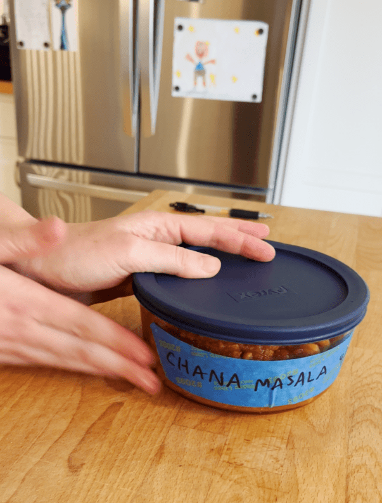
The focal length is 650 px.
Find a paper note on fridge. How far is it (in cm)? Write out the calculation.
Pixel: (218, 58)
Opposite edges: (173, 56), (264, 62)
Apparent span = √((264 − 173)² + (62 − 56)²) = 91 px
Physical span ≈ 21.1 cm
Depth = focal length × physical span ÷ apparent span = 650 × 21.1 ÷ 91 = 150.7 cm
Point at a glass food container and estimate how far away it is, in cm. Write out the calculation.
Pixel: (253, 328)
Opposite edges: (146, 340), (365, 313)
Apparent span = √((365 − 146)² + (340 − 313)²) = 221 px
Physical span ≈ 15.9 cm
Depth = focal length × physical span ÷ apparent span = 650 × 15.9 ÷ 221 = 46.8 cm
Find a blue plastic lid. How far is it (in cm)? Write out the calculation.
Pixel: (260, 298)
Opposite edges: (139, 298), (369, 296)
Apparent span = √((369 − 139)² + (298 − 296)²) = 230 px
Physical span ≈ 17.2 cm
Depth = focal length × physical span ÷ apparent span = 650 × 17.2 ÷ 230 = 48.6 cm
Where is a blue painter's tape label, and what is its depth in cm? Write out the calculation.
Pixel: (247, 374)
Opposite edges: (161, 365), (332, 380)
Apparent span = √((332 − 161)² + (380 − 365)²) = 172 px
Physical span ≈ 12.3 cm
Depth = focal length × physical span ÷ apparent span = 650 × 12.3 ÷ 172 = 46.5 cm
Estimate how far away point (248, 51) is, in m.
1.48
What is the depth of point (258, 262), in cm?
56.4
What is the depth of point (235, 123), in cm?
153.5
